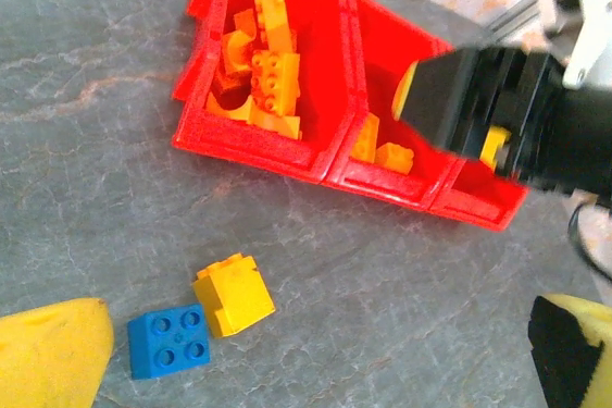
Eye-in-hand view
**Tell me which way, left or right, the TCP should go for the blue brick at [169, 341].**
left

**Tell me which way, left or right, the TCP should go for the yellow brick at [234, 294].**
left

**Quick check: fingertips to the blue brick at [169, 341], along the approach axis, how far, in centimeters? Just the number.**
8.8

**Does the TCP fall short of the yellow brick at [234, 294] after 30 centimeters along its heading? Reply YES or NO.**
NO.

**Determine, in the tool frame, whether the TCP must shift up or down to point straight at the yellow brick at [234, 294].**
down

